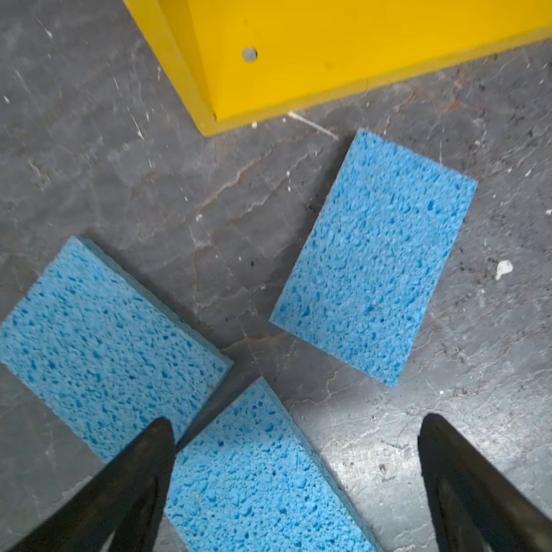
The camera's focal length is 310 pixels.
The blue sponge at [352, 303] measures 8 cm across.
